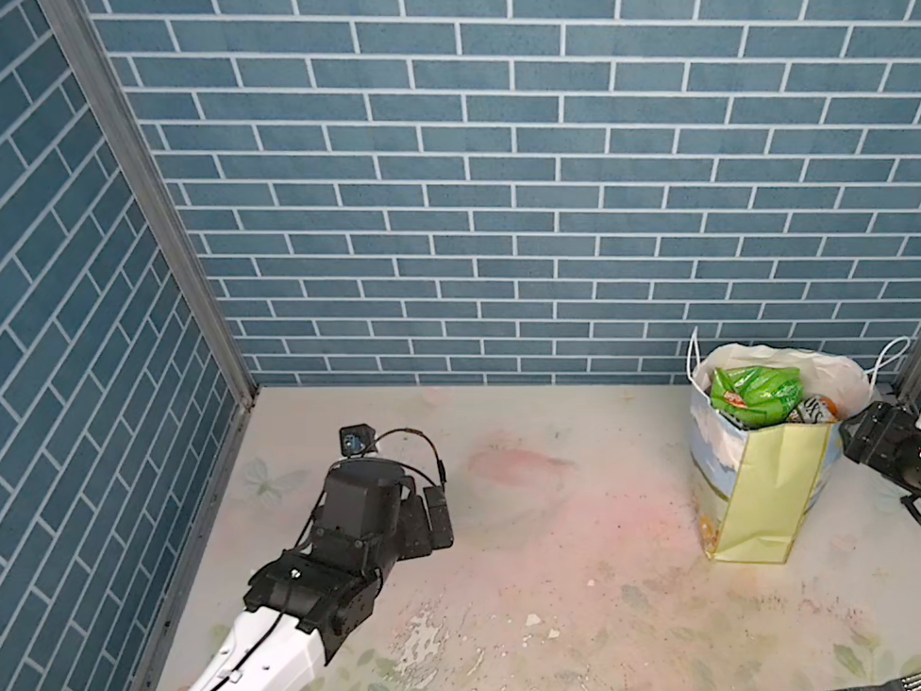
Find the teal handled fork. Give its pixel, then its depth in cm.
(916, 682), 89.0 cm
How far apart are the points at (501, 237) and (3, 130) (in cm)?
59.8
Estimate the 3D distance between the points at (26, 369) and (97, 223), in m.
0.243
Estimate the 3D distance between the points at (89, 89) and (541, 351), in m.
0.722
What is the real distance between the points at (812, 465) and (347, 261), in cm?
75.2
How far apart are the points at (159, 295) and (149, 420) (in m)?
0.192
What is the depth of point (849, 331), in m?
1.201
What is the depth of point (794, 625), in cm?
95.7
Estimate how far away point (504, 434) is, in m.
1.172
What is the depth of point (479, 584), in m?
0.996
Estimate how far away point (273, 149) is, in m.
0.955
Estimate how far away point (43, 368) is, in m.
0.788
